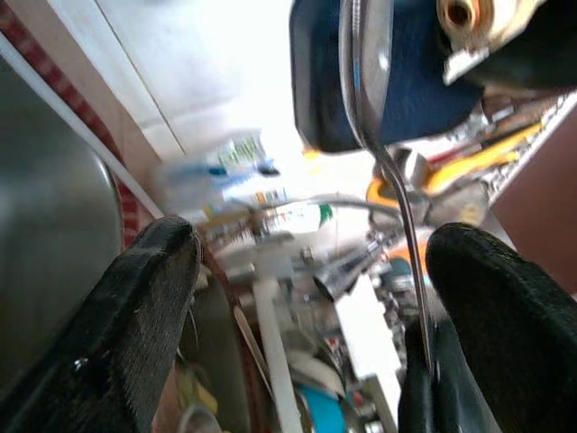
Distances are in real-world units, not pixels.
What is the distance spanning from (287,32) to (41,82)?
24.8 cm

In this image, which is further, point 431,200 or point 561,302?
point 431,200

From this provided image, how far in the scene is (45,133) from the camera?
0.318 m

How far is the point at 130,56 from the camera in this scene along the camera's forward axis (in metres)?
0.377

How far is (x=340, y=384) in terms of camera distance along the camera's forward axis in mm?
762

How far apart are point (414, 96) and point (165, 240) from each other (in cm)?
40.6

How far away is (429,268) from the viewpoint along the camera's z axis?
102 mm

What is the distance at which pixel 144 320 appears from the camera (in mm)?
66

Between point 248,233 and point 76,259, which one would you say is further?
point 248,233

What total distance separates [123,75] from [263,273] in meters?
0.547

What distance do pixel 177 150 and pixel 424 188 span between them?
39.3 cm

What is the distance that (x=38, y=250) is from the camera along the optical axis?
1.132 ft

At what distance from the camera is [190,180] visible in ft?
1.392

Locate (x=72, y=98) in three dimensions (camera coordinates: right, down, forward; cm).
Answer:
(-18.1, -9.8, 30.3)

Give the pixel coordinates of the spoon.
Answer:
[366, 82]

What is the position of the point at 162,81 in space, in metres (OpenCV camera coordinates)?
(-0.146, -0.155, 0.417)

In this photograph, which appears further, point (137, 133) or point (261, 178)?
point (261, 178)

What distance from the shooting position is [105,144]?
0.342 meters
